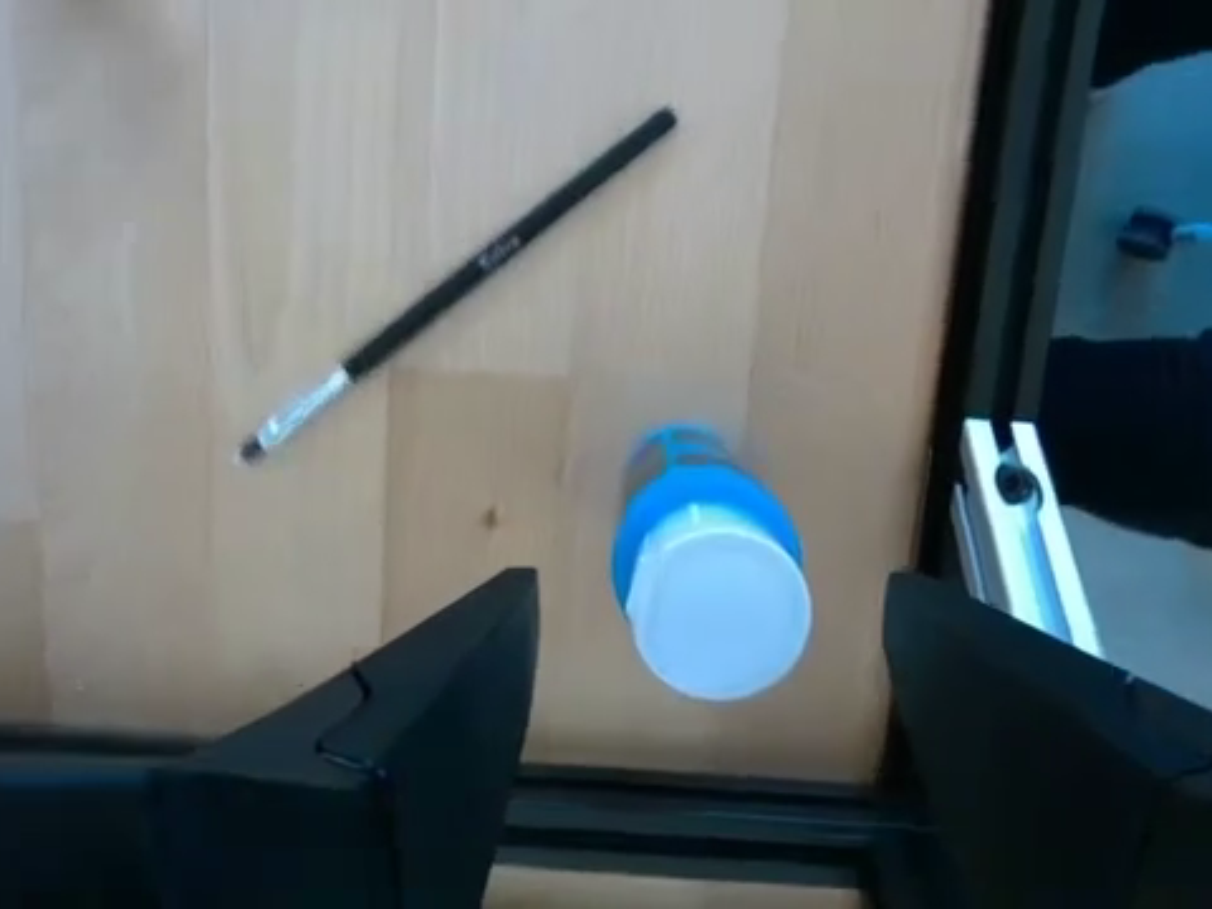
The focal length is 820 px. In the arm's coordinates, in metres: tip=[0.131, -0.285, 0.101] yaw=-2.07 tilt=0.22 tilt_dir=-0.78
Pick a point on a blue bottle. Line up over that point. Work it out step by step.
Blue bottle: pixel (708, 561)
Spot straight below the gripper: (699, 584)
Gap right in the image ≈ 0.002 m
Gap up in the image ≈ 0.003 m
Image right, in the arm's axes = (cos(yaw), sin(yaw)) = (cos(-2.07), sin(-2.07)) = (-0.479, -0.878)
Image up, in the arm's axes = (-sin(yaw), cos(yaw)) = (0.878, -0.479)
Move = gap right × image right + gap up × image up = 0.002 × (-0.479, -0.878) + 0.003 × (0.878, -0.479) = (0.002, -0.003) m
Goal = tip + move = (0.131, -0.285) + (0.002, -0.003) = (0.133, -0.288) m
Distance to move = √(0.002² + (-0.003)²) = 0.004 m
Lined up already (within 0.02 m)? 0.004 < 0.02, so yes
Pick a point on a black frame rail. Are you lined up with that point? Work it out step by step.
Black frame rail: pixel (986, 301)
Spot straight below the gripper: (699, 584)
Gap right in the image ≈ 0.087 m
Gap up in the image ≈ 0.047 m
Image right, in the arm's axes = (cos(yaw), sin(yaw)) = (cos(-2.07), sin(-2.07)) = (-0.479, -0.878)
Image up, in the arm's axes = (-sin(yaw), cos(yaw)) = (0.878, -0.479)
Move = gap right × image right + gap up × image up = 0.087 × (-0.479, -0.878) + 0.047 × (0.878, -0.479) = (0.000, -0.099) m
Goal = tip + move = (0.131, -0.285) + (0.000, -0.099) = (0.131, -0.384) m
Distance to move = √(0.000² + (-0.099)²) = 0.099 m
Lined up (within 0.02 m)? 0.099 ≥ 0.02, so no
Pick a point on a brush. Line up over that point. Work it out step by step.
Brush: pixel (460, 279)
Spot straight below the gripper: (699, 584)
Gap right in the image ≈ -0.047 m
Gap up in the image ≈ 0.053 m
Image right, in the arm's axes = (cos(yaw), sin(yaw)) = (cos(-2.07), sin(-2.07)) = (-0.479, -0.878)
Image up, in the arm's axes = (-sin(yaw), cos(yaw)) = (0.878, -0.479)
Move = gap right × image right + gap up × image up = -0.047 × (-0.479, -0.878) + 0.053 × (0.878, -0.479) = (0.069, 0.016) m
Goal = tip + move = (0.131, -0.285) + (0.069, 0.016) = (0.200, -0.269) m
Distance to move = √(0.069² + 0.016²) = 0.071 m
Lined up already (within 0.02 m)? 0.071 ≥ 0.02, so no
